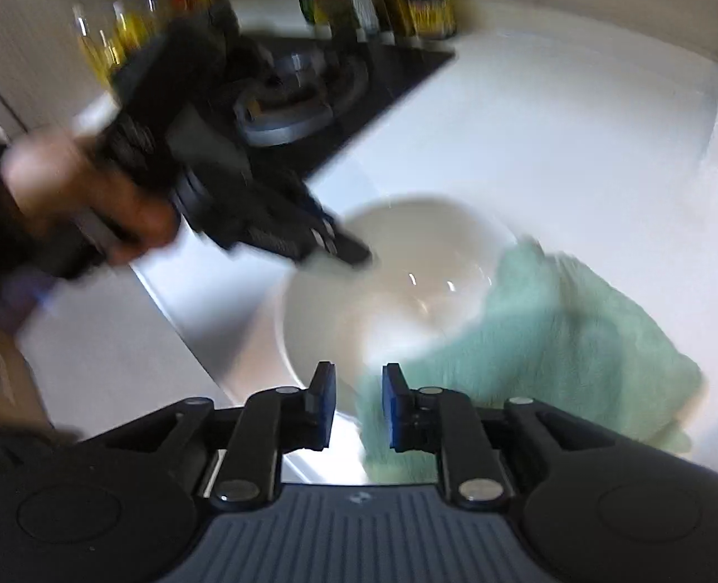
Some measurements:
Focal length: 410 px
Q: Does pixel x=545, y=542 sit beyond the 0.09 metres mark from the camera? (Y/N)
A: N
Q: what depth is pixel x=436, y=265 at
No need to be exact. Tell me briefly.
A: In camera coordinates, pixel x=436, y=265 has a depth of 0.29 metres.
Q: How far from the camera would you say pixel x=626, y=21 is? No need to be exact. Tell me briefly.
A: Pixel x=626, y=21 sits 0.35 metres from the camera.
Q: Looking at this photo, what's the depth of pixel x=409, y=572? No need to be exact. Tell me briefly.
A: Pixel x=409, y=572 lies at roughly 0.04 metres from the camera.
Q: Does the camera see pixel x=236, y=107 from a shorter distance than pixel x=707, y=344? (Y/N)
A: N
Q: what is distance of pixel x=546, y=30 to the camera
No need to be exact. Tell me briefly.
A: Pixel x=546, y=30 appears at a camera distance of 0.45 metres.
